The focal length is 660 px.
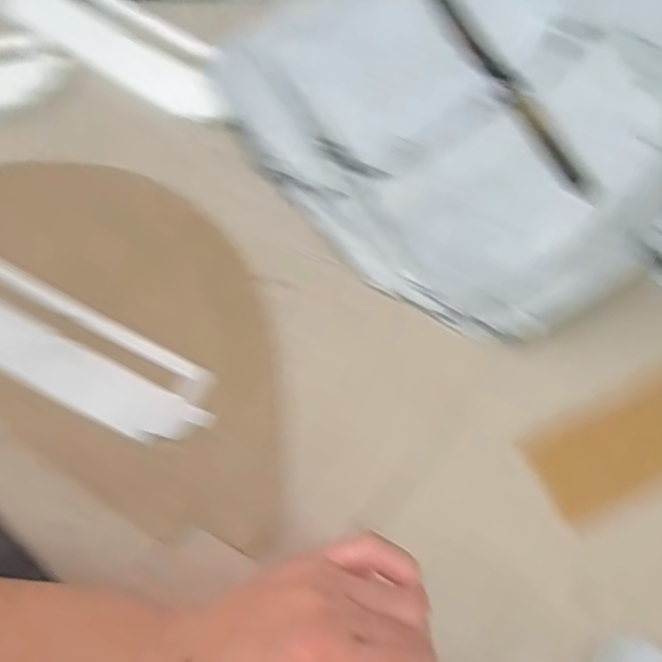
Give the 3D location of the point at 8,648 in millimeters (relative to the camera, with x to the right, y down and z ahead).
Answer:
(-136, 134, 261)

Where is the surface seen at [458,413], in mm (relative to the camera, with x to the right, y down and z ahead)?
(67, 45, 365)

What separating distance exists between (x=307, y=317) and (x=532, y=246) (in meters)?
0.125

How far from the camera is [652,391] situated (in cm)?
37.9

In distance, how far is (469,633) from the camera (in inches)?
13.16

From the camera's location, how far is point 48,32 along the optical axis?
1.325ft

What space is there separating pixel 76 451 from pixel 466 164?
257mm

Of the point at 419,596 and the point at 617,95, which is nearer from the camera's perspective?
the point at 419,596

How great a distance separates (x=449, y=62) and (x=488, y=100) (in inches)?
1.22

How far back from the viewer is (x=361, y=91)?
1.281 ft

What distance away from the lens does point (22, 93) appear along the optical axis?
403 mm

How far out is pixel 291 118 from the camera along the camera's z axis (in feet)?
1.304

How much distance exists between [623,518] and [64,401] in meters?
0.297

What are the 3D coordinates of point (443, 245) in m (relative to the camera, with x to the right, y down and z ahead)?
(0.060, -0.046, 0.376)

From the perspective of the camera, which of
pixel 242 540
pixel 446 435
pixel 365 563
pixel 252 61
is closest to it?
pixel 365 563

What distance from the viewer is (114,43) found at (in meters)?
0.405

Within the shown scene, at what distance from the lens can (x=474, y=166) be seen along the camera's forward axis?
373mm

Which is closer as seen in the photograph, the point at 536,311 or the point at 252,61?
the point at 536,311

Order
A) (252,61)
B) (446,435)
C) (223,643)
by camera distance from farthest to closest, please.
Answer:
(252,61) > (446,435) > (223,643)

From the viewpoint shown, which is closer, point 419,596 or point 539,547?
point 419,596

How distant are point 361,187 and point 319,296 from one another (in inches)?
2.57

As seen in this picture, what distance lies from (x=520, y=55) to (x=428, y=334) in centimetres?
15.8

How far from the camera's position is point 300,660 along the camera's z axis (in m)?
0.224
